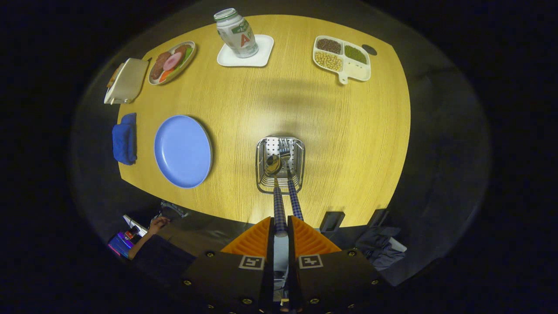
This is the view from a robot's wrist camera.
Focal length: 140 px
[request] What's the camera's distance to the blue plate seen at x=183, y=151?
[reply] 29.4 centimetres
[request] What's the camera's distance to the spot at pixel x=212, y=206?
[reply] 33.5 centimetres
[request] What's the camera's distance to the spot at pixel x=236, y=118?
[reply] 27.4 centimetres
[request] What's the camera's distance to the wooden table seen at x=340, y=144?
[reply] 28.4 centimetres
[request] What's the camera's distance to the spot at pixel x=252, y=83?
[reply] 25.1 centimetres
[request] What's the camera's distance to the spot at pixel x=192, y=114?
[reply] 27.5 centimetres
